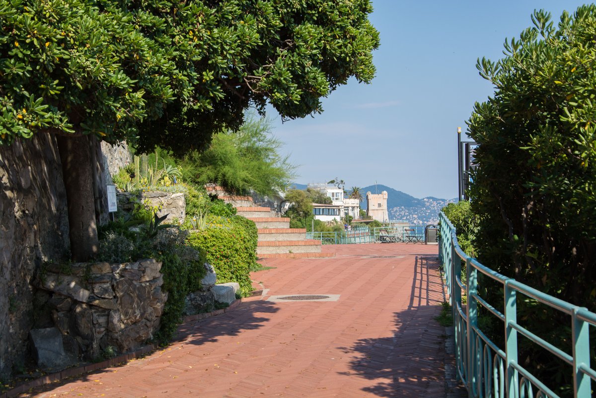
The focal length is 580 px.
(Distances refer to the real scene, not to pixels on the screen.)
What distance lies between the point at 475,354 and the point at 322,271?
9.96 meters

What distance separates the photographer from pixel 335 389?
5652 mm

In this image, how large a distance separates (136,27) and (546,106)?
4027 mm

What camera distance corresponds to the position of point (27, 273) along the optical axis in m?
6.51

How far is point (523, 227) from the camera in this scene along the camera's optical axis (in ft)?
15.4

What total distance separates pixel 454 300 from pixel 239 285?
234 inches

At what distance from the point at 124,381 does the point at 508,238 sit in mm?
4181

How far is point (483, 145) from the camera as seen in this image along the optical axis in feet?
15.6

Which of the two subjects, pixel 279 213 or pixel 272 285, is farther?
pixel 279 213

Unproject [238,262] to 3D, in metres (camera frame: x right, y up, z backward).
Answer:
(-1.19, -1.26, -11.49)

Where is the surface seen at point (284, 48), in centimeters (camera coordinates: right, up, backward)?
(-17, 193, -741)

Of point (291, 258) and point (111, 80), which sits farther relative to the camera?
point (291, 258)

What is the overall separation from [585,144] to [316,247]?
1612cm

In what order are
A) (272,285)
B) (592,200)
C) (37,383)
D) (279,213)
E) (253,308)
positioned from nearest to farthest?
(592,200) < (37,383) < (253,308) < (272,285) < (279,213)

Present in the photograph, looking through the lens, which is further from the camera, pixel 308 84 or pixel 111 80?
pixel 308 84

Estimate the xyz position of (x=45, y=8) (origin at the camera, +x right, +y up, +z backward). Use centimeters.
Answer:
(-206, 156, -473)

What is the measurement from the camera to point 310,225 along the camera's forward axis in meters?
62.5

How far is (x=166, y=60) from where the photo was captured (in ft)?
19.2

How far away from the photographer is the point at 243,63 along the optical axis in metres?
6.97

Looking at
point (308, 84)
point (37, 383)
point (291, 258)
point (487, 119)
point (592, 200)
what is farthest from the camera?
point (291, 258)

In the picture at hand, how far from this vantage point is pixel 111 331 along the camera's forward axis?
6.82 m

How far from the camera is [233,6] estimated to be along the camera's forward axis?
259 inches

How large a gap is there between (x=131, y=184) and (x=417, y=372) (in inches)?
355
